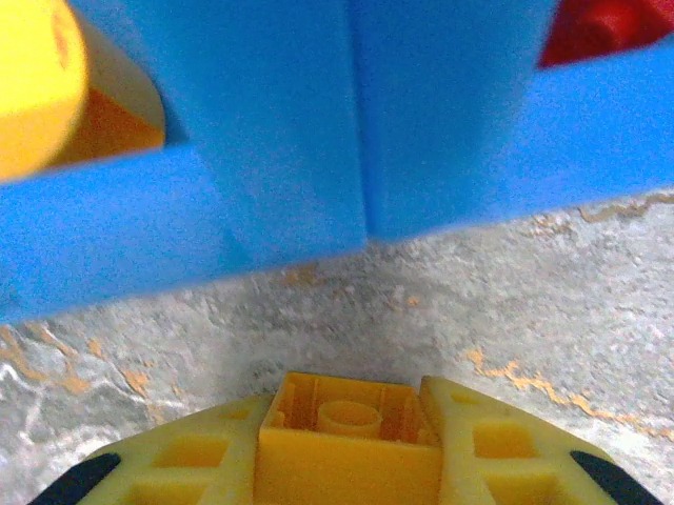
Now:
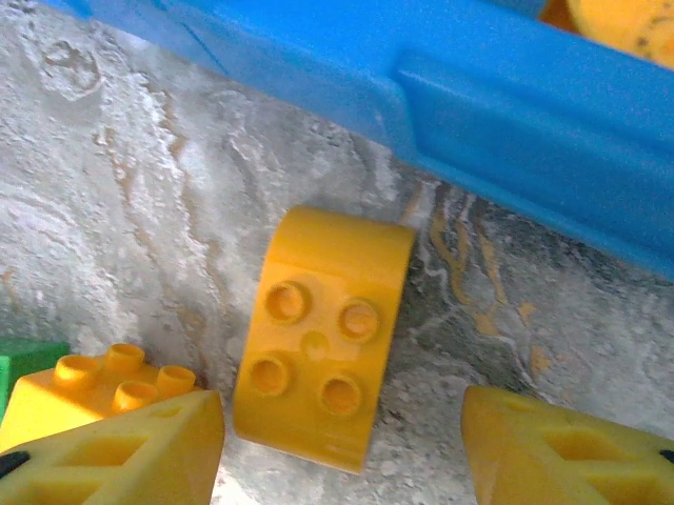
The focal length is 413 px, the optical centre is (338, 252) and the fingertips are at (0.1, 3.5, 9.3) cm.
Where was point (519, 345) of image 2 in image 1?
[112, 378]
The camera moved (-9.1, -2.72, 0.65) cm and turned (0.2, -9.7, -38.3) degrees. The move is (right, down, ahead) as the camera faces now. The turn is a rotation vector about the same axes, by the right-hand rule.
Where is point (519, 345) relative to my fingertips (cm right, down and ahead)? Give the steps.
Same point in image 1: (112, 378)
Lens distortion: small
With the camera's turn undone = (112, 378) rotated by (-0.2, 9.7, 38.3) degrees = (165, 237)
Parallax in x = 165 - 519 = -354 px
Pixels from centre = 165 - 338 = -173 px
Depth = (focal length * move right - pixels from centre * move ahead) / parallax = (413 * (-9.1) - (-173) * 0.65) / (-354) = (-3758.3 - (-112.45)) / (-354) = -3645.85 / (-354) = 10.3 cm
Right of the camera = (x - centre x) * depth / focal length = (519 - 338) * 10.3 / 413 = 4.5 cm
Down from the camera = (y - centre y) * depth / focal length = (345 - 252) * 10.3 / 413 = 2.3 cm
Offset = (right, down, depth) - fingertips = (4.5, 2.3, 10.3) - (0.1, 3.5, 9.3) = (4.4, -1.2, 1.0) cm
Between the fingers? maybe
